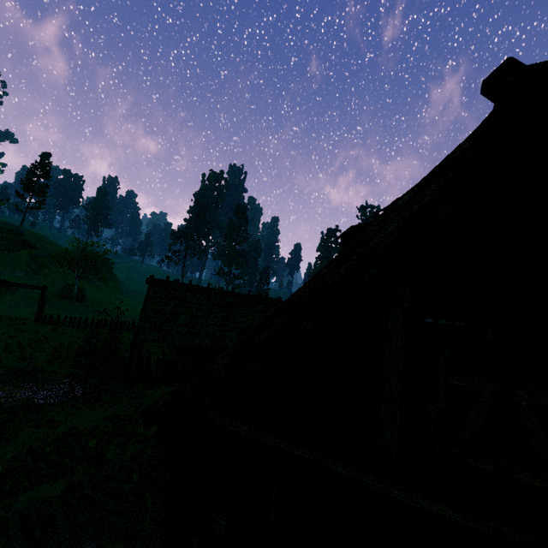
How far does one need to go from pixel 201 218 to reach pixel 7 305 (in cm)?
4589

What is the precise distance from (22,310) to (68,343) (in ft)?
45.2

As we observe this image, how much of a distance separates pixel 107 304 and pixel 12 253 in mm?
18213

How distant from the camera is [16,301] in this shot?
3728cm

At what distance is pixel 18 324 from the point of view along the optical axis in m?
25.2

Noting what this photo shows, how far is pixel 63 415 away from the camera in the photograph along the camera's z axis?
12.2 metres

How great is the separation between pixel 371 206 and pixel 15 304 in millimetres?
73373

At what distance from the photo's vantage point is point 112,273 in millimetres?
65000

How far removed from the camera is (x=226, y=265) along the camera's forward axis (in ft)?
253

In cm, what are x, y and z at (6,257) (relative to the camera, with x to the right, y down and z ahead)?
(-4581, -286, 4691)

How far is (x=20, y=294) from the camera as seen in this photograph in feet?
131

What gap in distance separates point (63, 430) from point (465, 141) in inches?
577

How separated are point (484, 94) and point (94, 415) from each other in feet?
54.6

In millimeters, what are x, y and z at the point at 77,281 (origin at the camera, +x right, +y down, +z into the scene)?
(-30458, 1128, 42469)

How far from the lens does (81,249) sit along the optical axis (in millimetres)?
41219

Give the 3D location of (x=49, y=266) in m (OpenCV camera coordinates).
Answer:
(-42.22, -1.37, 51.47)

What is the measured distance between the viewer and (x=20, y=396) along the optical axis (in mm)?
15906

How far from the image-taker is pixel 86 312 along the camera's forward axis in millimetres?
39438
